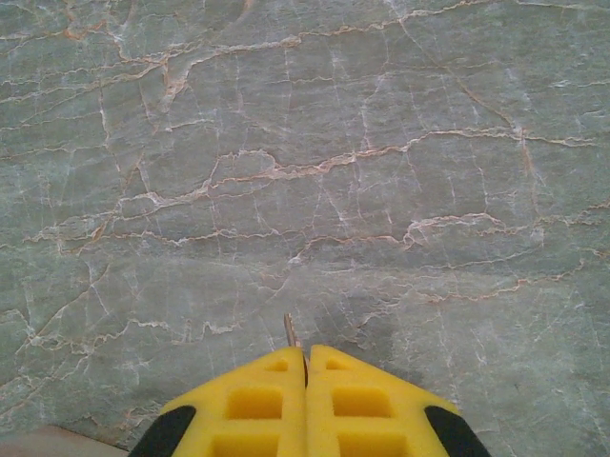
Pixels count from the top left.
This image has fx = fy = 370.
Looking through the camera, the surface at <336, 388> is about 7.1 centimeters away.
The surface at <80, 385> is at a depth of 15.7 centimeters.
The 3D distance between the surface at <560, 381> and the surface at <508, 187> comes to 7.7 centimeters.
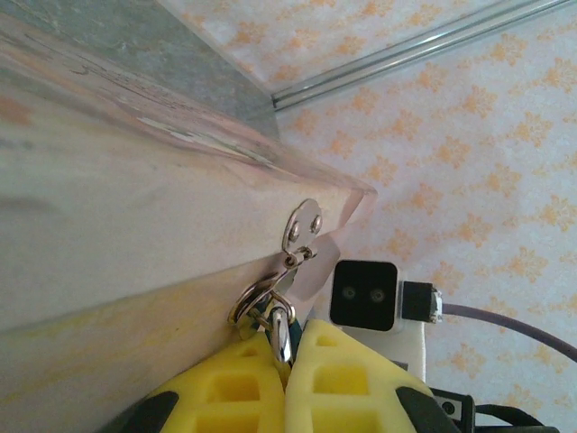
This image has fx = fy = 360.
Looking through the camera, the surface at <562, 75> is about 56.6 centimeters away.
The surface at <504, 203> is at a depth of 58.8 centimeters.
The 3D distance between the surface at <231, 339> and the surface at <255, 375> comes to 1.7 centimeters.
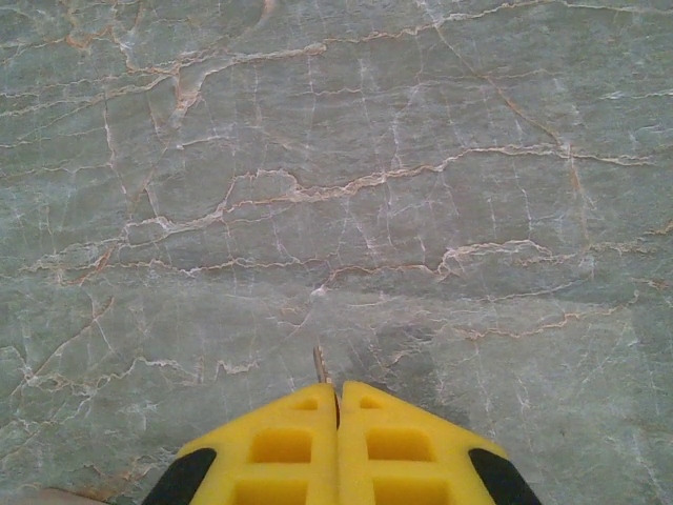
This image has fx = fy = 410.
Looking through the camera, the surface at <296, 337> is about 15.6 centimeters away.
The surface at <69, 59> is at a depth of 20.4 centimeters.
The 3D distance between the surface at <266, 323> and the surface at <66, 241> comes to 9.9 centimeters.
